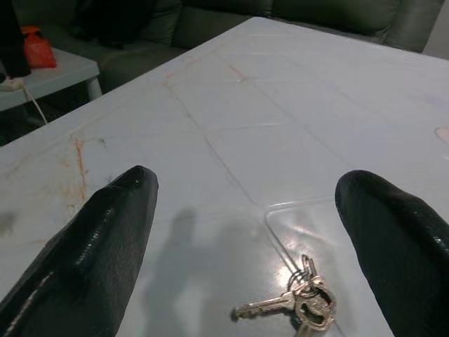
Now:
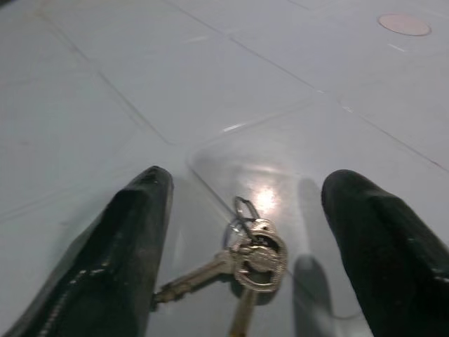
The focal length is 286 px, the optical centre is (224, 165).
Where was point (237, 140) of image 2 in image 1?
[303, 210]
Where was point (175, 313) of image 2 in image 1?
[249, 326]
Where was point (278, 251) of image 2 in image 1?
[329, 303]
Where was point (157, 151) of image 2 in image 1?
[243, 206]
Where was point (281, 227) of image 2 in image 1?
[333, 285]
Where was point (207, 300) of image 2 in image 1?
[273, 323]
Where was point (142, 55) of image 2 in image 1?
[235, 128]
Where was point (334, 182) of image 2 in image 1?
on the gripper
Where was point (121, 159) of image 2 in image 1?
[217, 206]
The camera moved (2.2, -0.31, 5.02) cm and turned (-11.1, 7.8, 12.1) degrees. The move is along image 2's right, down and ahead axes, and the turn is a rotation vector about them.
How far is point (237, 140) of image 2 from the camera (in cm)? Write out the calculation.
Same point in image 1: (303, 210)
Lens distortion: small
Corrected for the turn = (303, 210) rotated by (11.1, -7.8, -12.1) degrees = (264, 141)
Shift in x = 264 - 237 = 27 px
Pixels from centre = 264 - 224 = 40 px
Depth = (focal length · move right - pixels from centre · move ahead) / shift = (286 · 2.2 - 40 · 5.02) / 27 = (629.2 - 200.8) / 27 = 428.4 / 27 = 15.9 cm
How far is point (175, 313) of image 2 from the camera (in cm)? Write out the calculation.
Same point in image 1: (249, 326)
Lens distortion: small
Corrected for the turn = (249, 326) rotated by (11.1, -7.8, -12.1) degrees = (234, 255)
Shift in x = 234 - 175 = 59 px
Pixels from centre = 234 - 224 = 10 px
Depth = (focal length · move right - pixels from centre · move ahead) / shift = (286 · 2.2 - 10 · 5.02) / 59 = (629.2 - 50.2) / 59 = 579 / 59 = 9.8 cm
